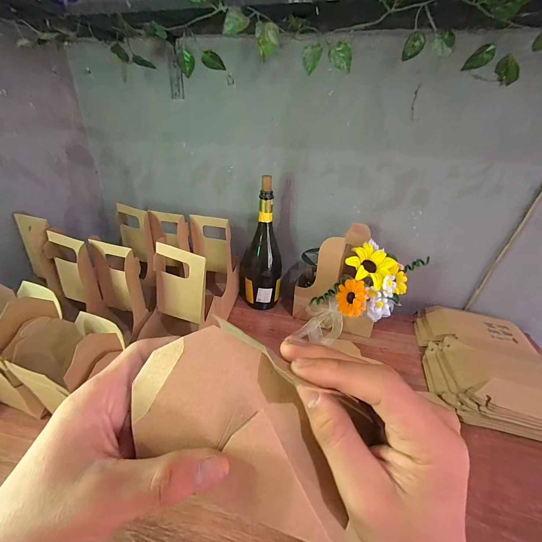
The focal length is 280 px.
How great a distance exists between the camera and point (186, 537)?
32.0cm

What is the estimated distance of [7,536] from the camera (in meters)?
0.115

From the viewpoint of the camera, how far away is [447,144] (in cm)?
56.2

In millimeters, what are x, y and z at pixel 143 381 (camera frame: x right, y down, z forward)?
(-72, 63, 161)

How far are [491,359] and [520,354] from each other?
0.271ft

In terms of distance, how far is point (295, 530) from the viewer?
0.473 feet

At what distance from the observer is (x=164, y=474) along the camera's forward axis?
0.429 ft

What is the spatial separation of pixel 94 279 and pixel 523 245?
0.838 metres

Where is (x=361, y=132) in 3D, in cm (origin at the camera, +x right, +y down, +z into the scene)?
(18.3, -28.0, 57.1)

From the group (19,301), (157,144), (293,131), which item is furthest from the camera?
(157,144)

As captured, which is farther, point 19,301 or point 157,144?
point 157,144

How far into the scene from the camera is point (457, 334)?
561 mm

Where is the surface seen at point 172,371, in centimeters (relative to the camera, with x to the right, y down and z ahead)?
(-5.6, 5.7, 16.2)

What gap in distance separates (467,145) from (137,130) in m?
0.711

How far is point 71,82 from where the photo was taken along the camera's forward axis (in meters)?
0.647

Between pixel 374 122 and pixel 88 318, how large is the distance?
609mm

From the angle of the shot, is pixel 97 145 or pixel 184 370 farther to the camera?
pixel 97 145

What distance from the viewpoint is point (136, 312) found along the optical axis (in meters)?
0.464

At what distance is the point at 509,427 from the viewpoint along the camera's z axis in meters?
0.435

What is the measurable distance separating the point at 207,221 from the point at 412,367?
1.705ft

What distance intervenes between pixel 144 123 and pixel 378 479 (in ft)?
2.485

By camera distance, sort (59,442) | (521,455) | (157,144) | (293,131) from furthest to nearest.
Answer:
(157,144)
(293,131)
(521,455)
(59,442)

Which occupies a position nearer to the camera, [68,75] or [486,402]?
[486,402]
